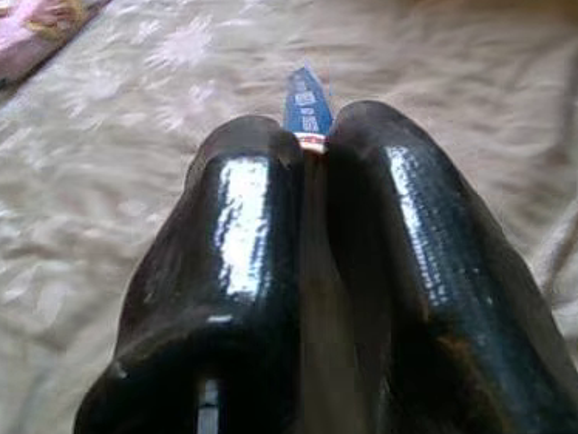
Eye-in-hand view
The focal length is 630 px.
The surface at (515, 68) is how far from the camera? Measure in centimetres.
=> 47.6 centimetres.
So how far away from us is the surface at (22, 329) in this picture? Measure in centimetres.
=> 46.6 centimetres.
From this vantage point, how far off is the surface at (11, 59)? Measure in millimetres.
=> 706 millimetres.
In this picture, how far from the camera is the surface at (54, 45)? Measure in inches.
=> 28.8 inches.
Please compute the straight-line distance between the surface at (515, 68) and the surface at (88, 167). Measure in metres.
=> 0.379 metres.
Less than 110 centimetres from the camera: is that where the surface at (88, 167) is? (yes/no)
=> Yes.
